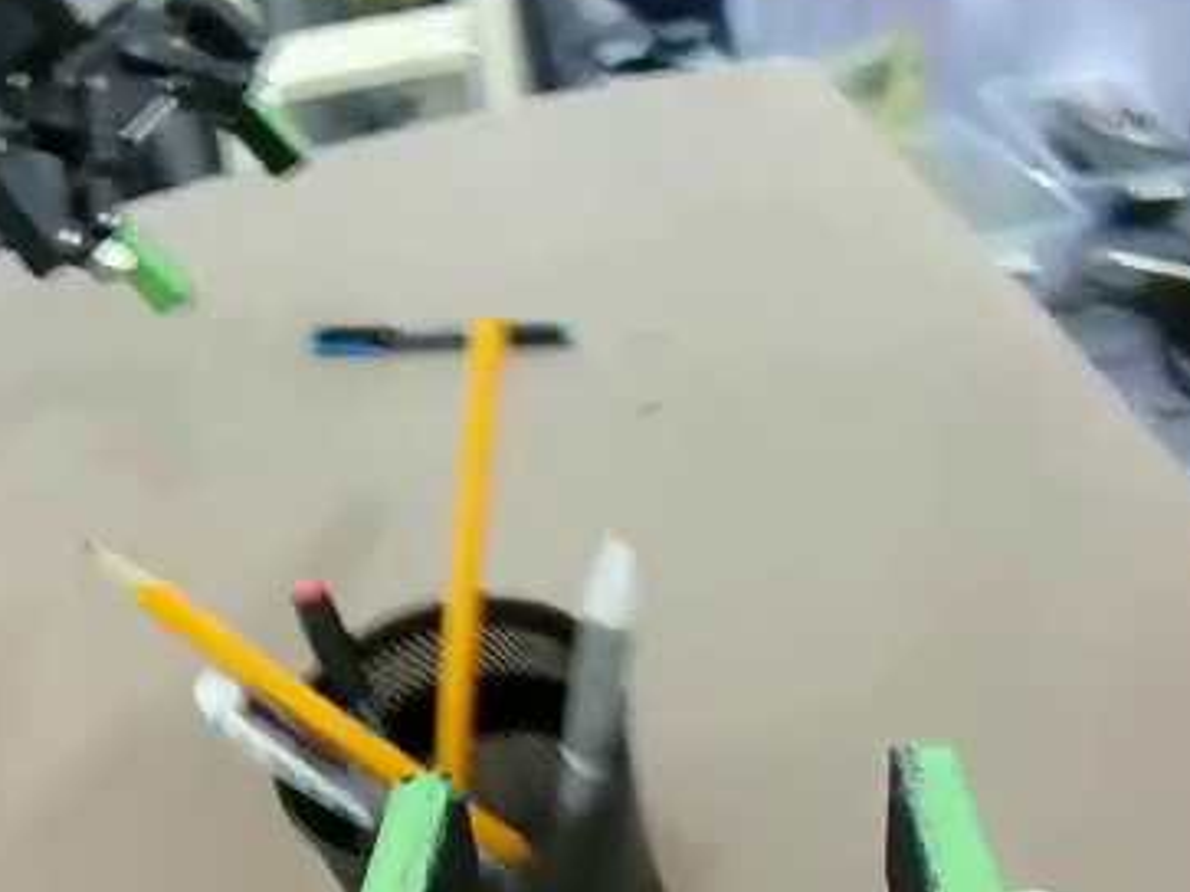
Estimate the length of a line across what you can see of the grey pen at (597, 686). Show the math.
Real size ≈ 5.9 cm
Endpoints: (582, 810), (616, 540)
Size in the image = √((616 - 582)² + (810 - 540)²) = 272 px
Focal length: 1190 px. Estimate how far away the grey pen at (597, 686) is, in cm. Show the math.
Distance from the camera = focal length · real size / size in the image = 1190 · 5.9 / 272 = 25.8 cm
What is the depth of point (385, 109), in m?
1.703
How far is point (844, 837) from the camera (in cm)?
33.8
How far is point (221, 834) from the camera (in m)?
0.359
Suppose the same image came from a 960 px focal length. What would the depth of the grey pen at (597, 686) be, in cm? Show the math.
Distance from the camera = focal length · real size / size in the image = 960 · 5.9 / 272 = 20.8 cm
